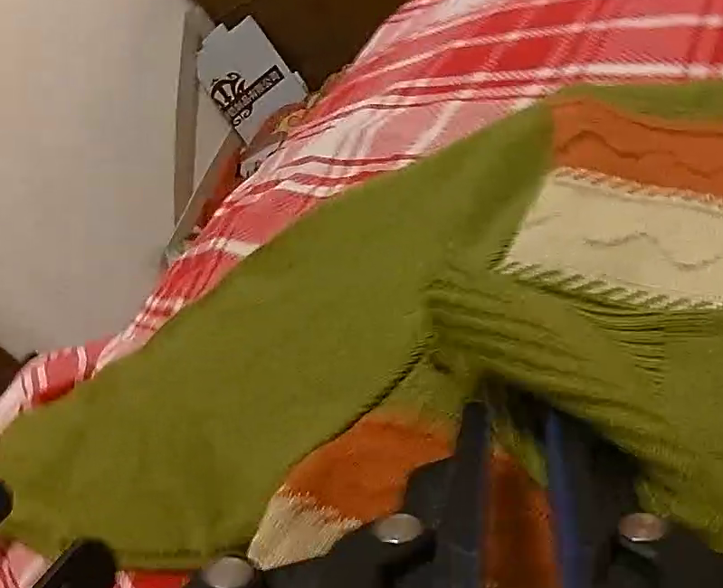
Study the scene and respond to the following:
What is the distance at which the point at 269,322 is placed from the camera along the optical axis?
0.219 metres

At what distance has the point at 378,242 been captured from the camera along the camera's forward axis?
8.03 inches

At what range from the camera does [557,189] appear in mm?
168

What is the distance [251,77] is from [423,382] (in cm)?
165.5

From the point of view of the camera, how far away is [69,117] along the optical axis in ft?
4.617

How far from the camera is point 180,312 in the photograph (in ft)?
0.918

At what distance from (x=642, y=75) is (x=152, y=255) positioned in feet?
5.428

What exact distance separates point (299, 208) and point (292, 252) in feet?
0.144

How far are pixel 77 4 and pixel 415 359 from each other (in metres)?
1.713

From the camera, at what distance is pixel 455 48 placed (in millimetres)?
300

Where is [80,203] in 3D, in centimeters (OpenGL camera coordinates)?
(-84.5, 24.8, -147.8)

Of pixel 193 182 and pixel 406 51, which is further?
pixel 193 182

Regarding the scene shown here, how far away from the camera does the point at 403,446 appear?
146 mm

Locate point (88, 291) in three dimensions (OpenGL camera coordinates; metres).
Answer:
(-0.833, 0.000, -1.529)

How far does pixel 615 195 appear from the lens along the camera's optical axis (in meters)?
0.156

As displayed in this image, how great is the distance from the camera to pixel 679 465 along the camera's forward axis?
89 mm

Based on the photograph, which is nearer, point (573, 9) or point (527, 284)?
point (527, 284)

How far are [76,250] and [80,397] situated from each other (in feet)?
4.487

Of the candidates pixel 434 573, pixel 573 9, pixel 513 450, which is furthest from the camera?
pixel 573 9

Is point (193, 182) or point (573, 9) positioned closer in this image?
point (573, 9)

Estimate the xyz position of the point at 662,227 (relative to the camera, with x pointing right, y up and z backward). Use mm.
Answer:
(85, 19, -141)

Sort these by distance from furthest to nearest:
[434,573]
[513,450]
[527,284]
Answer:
[527,284] → [513,450] → [434,573]
